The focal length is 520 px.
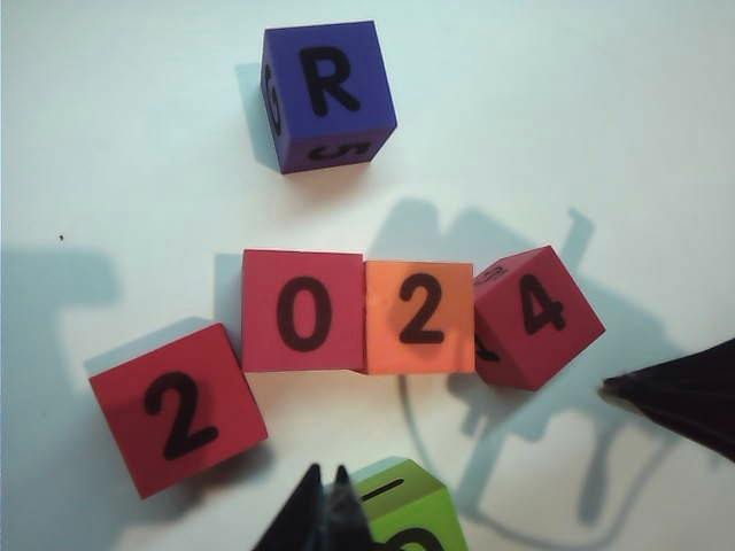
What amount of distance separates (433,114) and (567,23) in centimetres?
11.4

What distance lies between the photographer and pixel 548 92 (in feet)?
1.052

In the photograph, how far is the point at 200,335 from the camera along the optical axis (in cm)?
20.6

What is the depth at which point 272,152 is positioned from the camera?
0.894ft

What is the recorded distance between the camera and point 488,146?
12.05 inches

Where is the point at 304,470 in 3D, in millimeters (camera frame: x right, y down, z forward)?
(-36, 96, 260)

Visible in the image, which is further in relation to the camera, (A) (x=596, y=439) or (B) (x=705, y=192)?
(B) (x=705, y=192)

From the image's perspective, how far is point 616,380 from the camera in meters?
0.205

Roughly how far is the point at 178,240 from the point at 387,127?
0.377ft

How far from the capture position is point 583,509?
29.7cm

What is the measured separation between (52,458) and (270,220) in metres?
0.146

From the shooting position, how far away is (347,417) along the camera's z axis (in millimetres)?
268

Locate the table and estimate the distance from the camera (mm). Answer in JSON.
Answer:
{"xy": [105, 138], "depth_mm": 252}

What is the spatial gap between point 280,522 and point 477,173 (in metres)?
0.253

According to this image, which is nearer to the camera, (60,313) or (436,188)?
(60,313)

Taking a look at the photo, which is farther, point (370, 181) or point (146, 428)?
point (370, 181)

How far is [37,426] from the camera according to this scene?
0.232m

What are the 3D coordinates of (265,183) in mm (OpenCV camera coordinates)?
(-58, -49, 270)
